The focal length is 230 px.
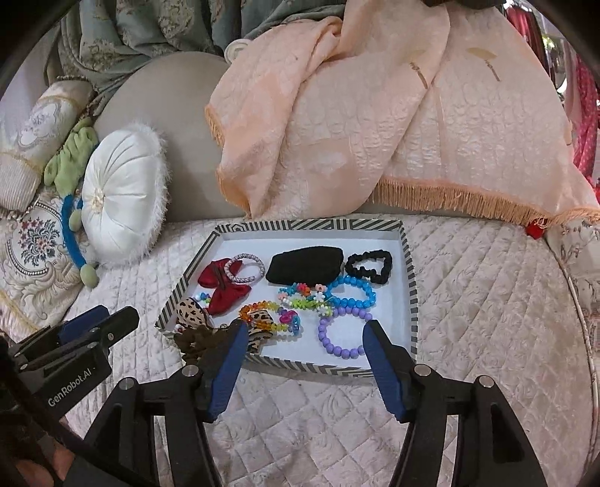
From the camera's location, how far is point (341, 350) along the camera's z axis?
9.36 inches

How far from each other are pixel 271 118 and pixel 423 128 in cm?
25.2

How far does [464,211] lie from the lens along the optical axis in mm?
346

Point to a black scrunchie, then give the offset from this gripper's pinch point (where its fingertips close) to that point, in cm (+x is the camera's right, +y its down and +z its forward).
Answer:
(369, 266), offset (9.7, -3.6, 19.3)

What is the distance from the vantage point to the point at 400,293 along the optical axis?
0.279 metres

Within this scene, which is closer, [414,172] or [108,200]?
[414,172]

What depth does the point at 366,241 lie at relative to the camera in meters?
0.359

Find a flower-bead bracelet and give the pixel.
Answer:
(303, 295)

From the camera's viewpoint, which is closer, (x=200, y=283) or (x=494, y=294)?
(x=494, y=294)

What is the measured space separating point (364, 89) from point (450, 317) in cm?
36.5

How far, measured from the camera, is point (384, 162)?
0.320m

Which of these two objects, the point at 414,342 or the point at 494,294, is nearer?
the point at 414,342

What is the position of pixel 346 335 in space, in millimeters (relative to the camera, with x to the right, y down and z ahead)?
(51, 81, 256)

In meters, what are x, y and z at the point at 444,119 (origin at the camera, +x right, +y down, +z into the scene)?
(0.224, -0.230, 0.257)

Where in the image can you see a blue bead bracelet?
(352, 290)

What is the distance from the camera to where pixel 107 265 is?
478 millimetres

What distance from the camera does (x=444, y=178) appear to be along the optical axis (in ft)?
1.031

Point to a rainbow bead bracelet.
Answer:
[268, 314]

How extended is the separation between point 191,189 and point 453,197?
0.591m

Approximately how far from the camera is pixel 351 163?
1.122ft

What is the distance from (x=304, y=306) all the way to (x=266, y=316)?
0.167 ft
